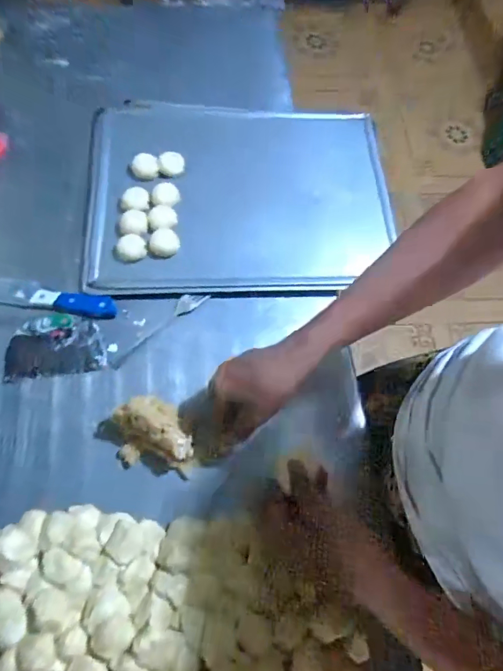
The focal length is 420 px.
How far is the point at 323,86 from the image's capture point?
6.373ft

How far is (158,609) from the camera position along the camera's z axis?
0.43 metres

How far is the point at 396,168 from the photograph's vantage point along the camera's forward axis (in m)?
1.73

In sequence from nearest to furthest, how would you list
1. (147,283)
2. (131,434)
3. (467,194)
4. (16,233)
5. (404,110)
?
(467,194) → (131,434) → (147,283) → (16,233) → (404,110)

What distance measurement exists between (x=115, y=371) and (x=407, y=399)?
14.49 inches

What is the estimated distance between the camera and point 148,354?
0.57m

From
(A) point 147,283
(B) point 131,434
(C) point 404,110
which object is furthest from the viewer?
(C) point 404,110

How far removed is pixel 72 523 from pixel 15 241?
459mm

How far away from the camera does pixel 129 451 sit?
50.9cm

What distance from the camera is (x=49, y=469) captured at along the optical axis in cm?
51.5

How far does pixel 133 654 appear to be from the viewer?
0.41 metres

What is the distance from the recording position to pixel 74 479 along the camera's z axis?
0.51 meters

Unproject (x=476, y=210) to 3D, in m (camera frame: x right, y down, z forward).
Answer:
(0.194, -0.108, 0.361)

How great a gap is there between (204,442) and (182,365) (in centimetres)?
11.7

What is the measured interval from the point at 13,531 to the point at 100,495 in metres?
0.09

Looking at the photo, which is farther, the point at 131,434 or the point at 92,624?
the point at 131,434

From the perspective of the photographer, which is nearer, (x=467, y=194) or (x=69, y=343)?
(x=467, y=194)

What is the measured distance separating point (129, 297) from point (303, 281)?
0.808 feet

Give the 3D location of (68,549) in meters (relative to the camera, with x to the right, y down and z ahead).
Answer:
(-0.196, 0.229, 0.456)

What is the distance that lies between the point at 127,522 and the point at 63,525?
0.07m

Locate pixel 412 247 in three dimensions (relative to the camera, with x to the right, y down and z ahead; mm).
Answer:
(149, -82, 389)

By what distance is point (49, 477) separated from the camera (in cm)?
51.2

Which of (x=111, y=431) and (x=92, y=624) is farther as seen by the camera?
(x=111, y=431)
